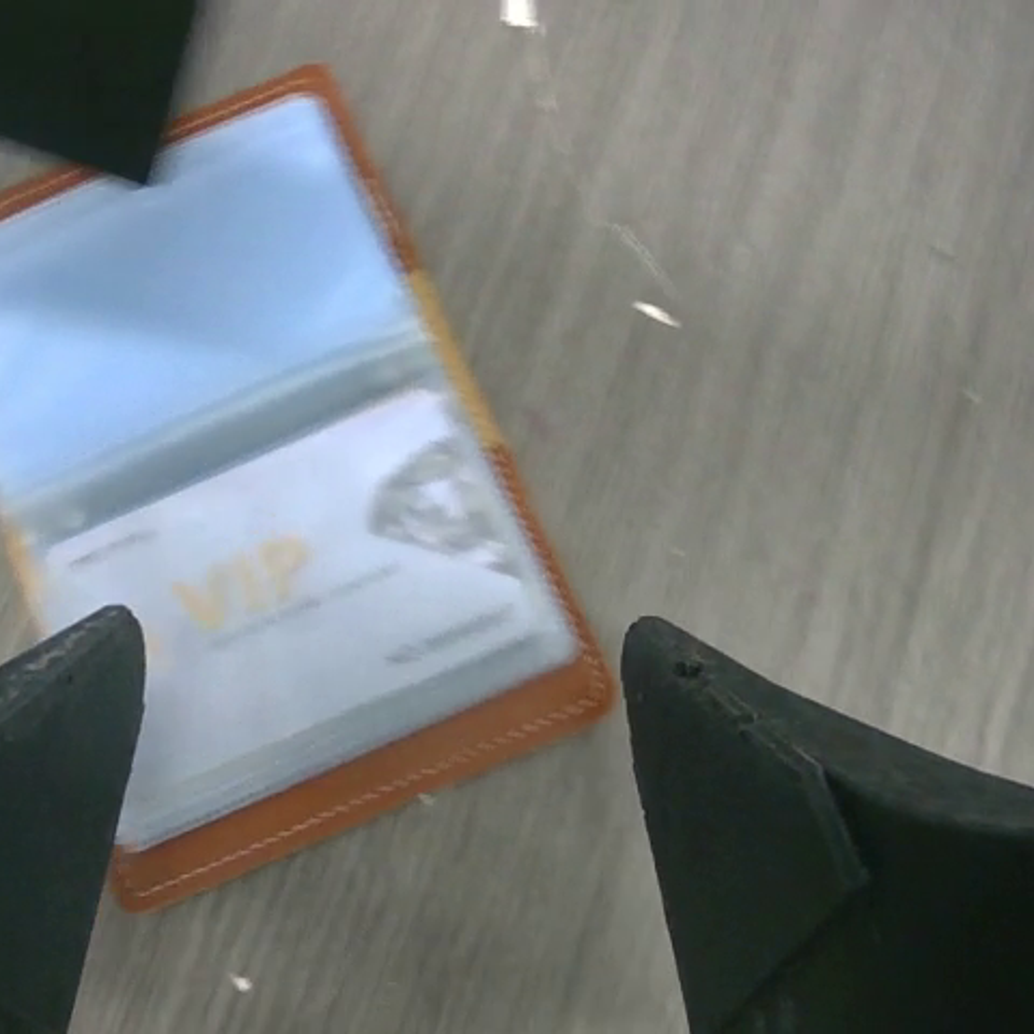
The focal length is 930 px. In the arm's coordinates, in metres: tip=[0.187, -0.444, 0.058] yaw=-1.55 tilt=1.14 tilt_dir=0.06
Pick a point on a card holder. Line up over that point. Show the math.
Card holder: at (227, 418)
Spot straight below the gripper: (393, 654)
Offset right in the picture ≈ -0.034 m
Offset up in the picture ≈ 0.048 m
Picture right, in the arm's axes = (cos(yaw), sin(yaw)) = (cos(-1.55), sin(-1.55)) = (0.021, -1.000)
Picture up, in the arm's axes = (-sin(yaw), cos(yaw)) = (1.000, 0.021)
Move = offset right × picture right + offset up × picture up = -0.034 × (0.021, -1.000) + 0.048 × (1.000, 0.021) = (0.047, 0.035) m
Goal = tip + move = (0.187, -0.444) + (0.047, 0.035) = (0.234, -0.409) m
Distance to move = √(0.047² + 0.035²) = 0.059 m
Lined up before the move (within 0.02 m)? 0.059 ≥ 0.02, so no
